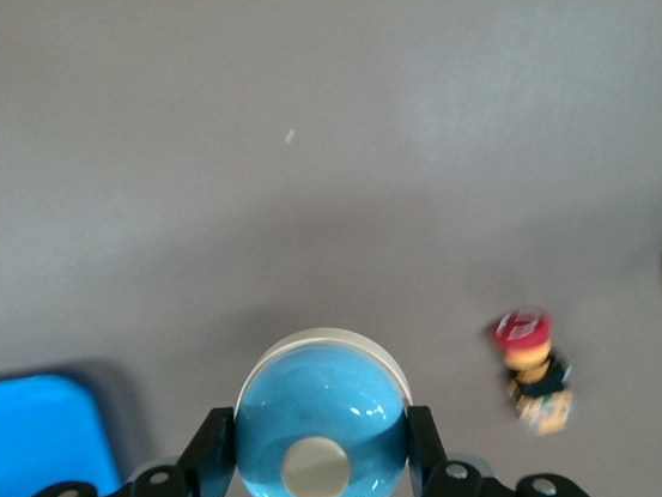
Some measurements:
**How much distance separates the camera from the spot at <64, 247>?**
approx. 14.0 in

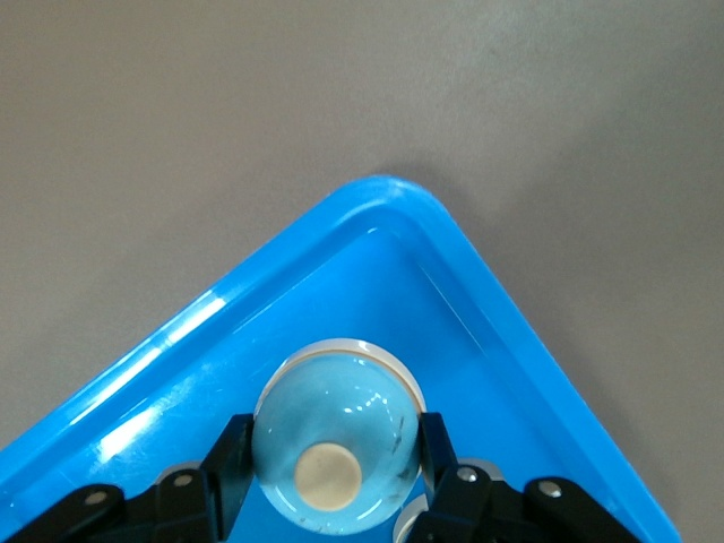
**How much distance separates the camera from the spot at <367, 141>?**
approx. 8.9 in

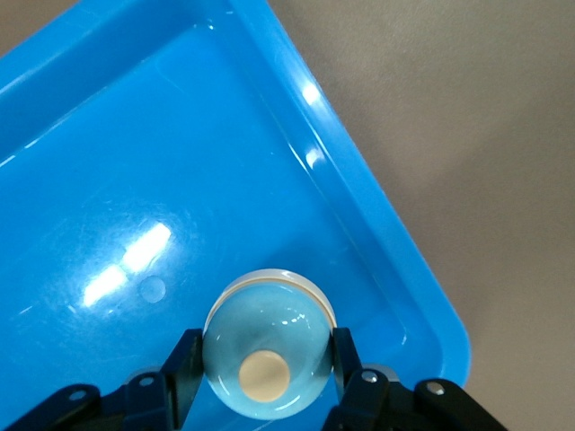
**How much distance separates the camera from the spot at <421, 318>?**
approx. 6.9 in

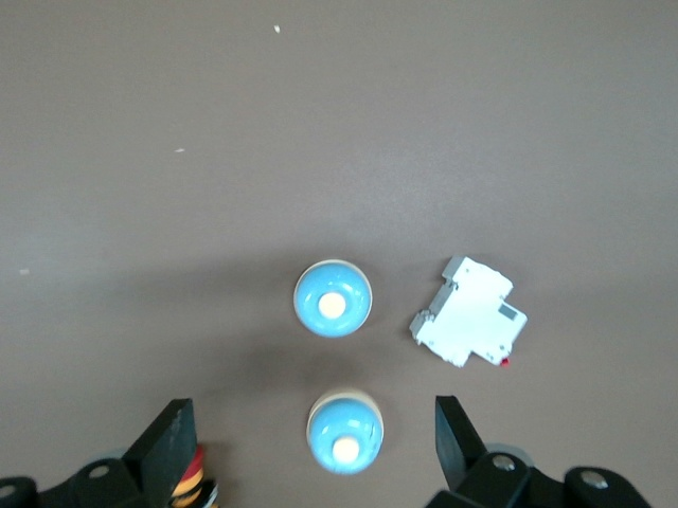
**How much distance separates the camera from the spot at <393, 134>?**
approx. 13.3 in

